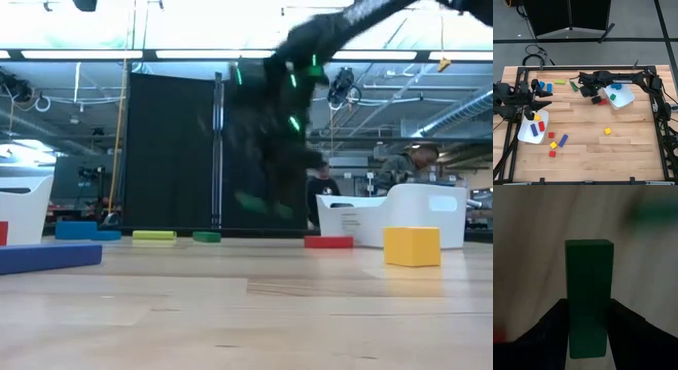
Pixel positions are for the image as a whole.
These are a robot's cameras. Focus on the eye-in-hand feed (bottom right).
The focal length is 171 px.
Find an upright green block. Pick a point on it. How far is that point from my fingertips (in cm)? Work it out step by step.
Where the fingertips would meet: pixel (587, 305), depth ≈ 10.9 cm
Upright green block: pixel (588, 297), depth ≈ 9.2 cm
Forward = object depth - fingertip depth = 9.2 - 10.9 = -1.7 cm
Right of the fingertips ≈ -0.1 cm
Down from the fingertips ≈ -0.7 cm
Distance = √(forward² + right² + down²) = √((-1.7)² + (-0.1)² + (-0.7)²) = 1.8 cm
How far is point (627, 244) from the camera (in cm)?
16.4
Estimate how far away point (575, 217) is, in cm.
14.9
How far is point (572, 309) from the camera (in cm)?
9.4
